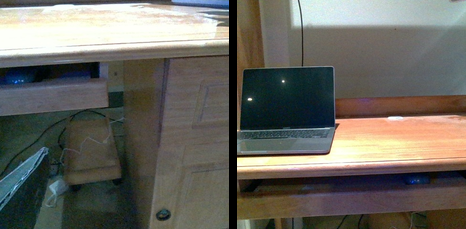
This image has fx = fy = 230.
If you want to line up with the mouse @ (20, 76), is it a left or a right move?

left

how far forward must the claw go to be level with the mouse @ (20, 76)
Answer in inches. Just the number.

9.4

